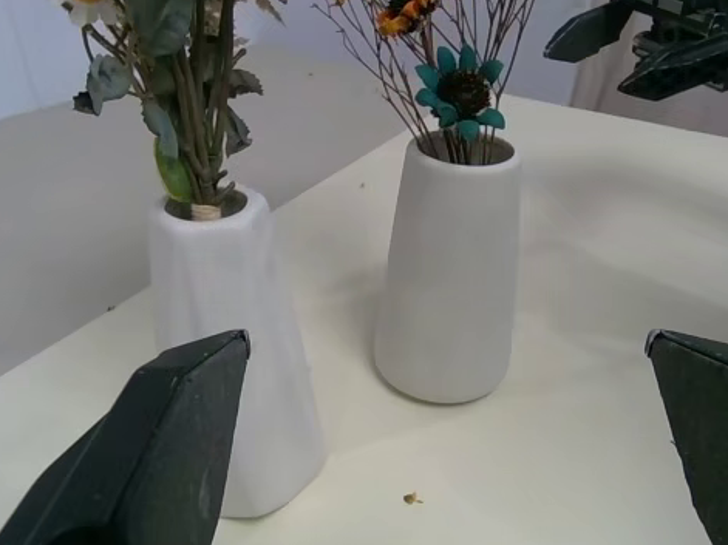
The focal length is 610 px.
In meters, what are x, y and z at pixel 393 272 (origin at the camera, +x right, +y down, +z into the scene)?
(0.016, 0.001, 0.315)

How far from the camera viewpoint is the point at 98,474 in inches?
2.49

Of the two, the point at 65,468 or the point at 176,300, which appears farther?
the point at 176,300

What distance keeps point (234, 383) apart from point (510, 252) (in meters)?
0.232

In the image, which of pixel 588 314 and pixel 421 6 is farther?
pixel 588 314

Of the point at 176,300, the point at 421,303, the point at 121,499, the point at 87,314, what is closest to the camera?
the point at 121,499

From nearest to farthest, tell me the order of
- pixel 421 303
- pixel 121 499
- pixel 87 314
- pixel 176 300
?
pixel 121 499 → pixel 176 300 → pixel 421 303 → pixel 87 314

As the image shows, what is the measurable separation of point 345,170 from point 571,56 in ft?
0.833

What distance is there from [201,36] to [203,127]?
0.098 feet

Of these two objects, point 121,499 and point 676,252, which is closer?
point 121,499

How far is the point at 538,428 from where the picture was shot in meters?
0.322

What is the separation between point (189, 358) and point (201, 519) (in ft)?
0.070

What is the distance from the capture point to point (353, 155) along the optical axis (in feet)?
2.062

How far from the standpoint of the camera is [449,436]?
31.8cm

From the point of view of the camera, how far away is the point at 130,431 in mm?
68

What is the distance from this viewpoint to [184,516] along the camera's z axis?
0.073 meters

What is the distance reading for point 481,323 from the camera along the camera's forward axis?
31.2 cm

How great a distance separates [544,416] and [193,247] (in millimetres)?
216

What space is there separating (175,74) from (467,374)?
0.676 ft

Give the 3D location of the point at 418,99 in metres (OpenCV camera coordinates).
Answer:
(0.025, -0.078, 0.279)

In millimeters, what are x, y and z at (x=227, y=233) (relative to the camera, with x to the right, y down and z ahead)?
(-47, -13, 215)

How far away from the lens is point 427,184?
281 mm

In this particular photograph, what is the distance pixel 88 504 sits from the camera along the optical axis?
6.0 centimetres
